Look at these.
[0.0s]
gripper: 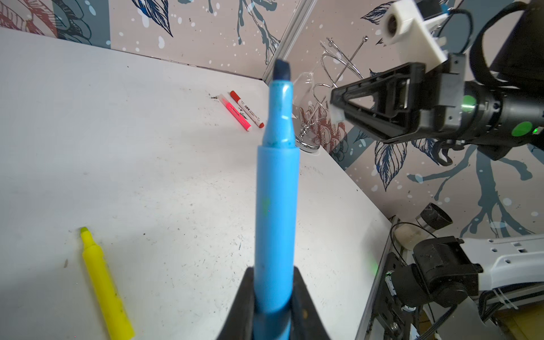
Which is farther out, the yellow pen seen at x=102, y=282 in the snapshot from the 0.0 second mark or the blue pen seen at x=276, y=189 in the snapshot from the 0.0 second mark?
the yellow pen
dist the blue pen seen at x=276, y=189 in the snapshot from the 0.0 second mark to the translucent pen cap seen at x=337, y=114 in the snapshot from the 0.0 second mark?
7.4 in
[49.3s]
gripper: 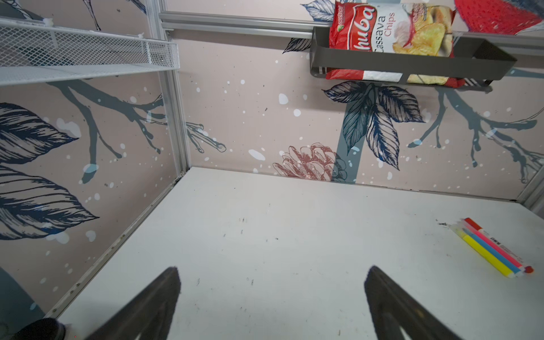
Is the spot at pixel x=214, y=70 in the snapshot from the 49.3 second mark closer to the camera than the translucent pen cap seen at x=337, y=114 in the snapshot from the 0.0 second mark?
no
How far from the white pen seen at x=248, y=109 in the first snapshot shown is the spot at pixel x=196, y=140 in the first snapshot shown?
8.5 in
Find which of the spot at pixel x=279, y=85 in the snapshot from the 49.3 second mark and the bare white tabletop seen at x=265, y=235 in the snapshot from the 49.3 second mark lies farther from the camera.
the spot at pixel x=279, y=85 in the snapshot from the 49.3 second mark
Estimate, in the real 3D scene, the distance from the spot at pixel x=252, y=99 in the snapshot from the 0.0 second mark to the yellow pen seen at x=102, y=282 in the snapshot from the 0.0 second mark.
22.7 in
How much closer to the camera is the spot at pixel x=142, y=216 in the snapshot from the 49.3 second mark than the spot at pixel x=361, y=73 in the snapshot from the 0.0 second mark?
4.0 in
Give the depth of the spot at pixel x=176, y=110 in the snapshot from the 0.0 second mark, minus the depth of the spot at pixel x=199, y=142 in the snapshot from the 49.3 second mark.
-10.7 in
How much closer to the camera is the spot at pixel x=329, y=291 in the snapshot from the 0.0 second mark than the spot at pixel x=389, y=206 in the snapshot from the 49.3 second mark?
9.6 in
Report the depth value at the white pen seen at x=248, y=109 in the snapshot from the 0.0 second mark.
22.0 in
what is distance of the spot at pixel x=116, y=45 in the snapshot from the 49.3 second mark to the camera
14.4 in
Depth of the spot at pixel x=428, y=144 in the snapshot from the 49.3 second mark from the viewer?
24.7 in
